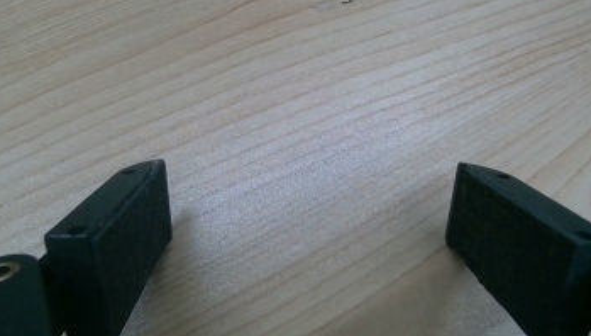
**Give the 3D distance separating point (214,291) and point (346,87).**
Approx. 0.080 m

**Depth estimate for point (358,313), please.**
Approx. 0.100 m

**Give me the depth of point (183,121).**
Approx. 0.121 m

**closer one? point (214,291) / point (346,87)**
Point (214,291)

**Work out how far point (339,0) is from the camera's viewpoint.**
Approx. 0.150 m

